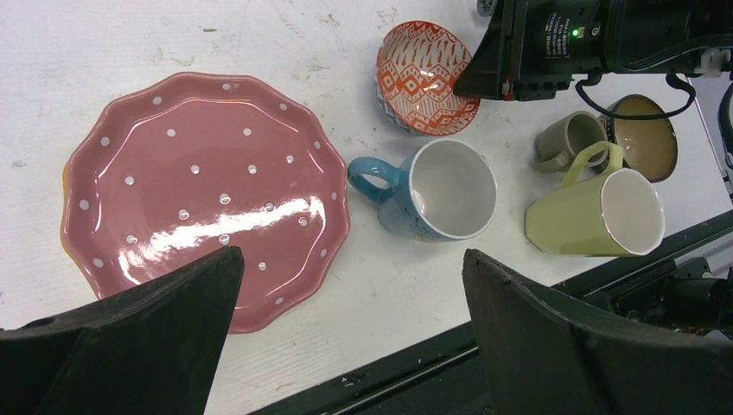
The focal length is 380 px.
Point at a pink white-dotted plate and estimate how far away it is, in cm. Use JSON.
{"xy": [203, 194], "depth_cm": 28.2}
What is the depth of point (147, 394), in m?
0.09
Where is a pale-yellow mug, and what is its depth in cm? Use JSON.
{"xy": [596, 212], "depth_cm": 34.0}
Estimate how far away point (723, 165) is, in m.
0.60
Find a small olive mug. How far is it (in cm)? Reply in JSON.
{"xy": [566, 138], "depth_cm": 41.7}
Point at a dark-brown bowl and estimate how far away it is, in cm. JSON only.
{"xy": [644, 143], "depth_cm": 48.6}
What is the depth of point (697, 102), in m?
0.60
